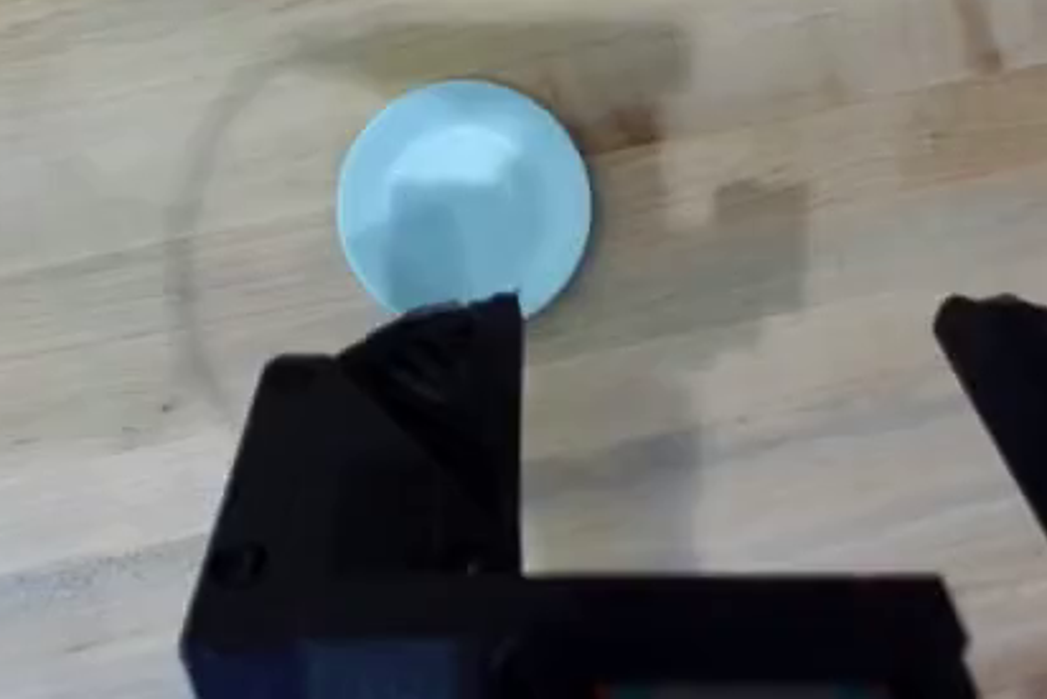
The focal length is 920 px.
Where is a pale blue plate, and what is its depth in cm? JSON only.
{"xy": [463, 186], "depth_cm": 42.3}
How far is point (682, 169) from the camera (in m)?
0.431
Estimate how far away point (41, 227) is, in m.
0.419
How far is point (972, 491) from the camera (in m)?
0.457
